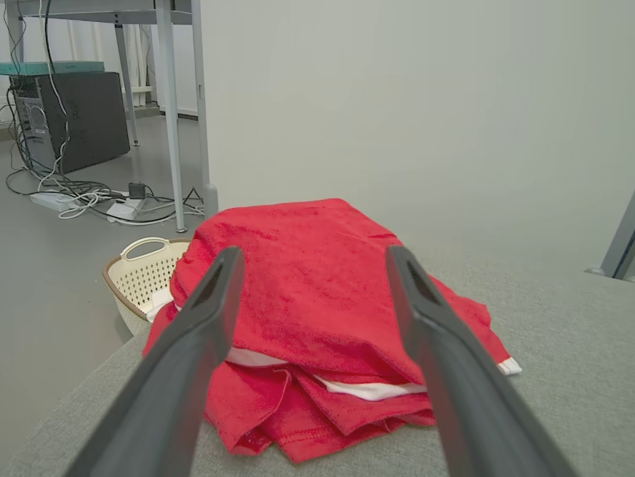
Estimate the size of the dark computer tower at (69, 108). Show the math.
Real size ≈ 41.7 cm
Edge pixels: (64, 73), (78, 169)
Apparent size = √((78 − 64)² + (169 − 73)²) = 97 px
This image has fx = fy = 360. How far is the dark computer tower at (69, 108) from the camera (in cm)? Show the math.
Distance = focal length × real size / apparent size = 360 × 41.7 / 97 = 154.8 cm
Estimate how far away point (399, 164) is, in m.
0.78
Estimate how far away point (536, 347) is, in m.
0.29
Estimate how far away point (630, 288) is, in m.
0.40
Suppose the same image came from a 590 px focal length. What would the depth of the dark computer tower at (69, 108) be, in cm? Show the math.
Distance = focal length × real size / apparent size = 590 × 41.7 / 97 = 253.6 cm
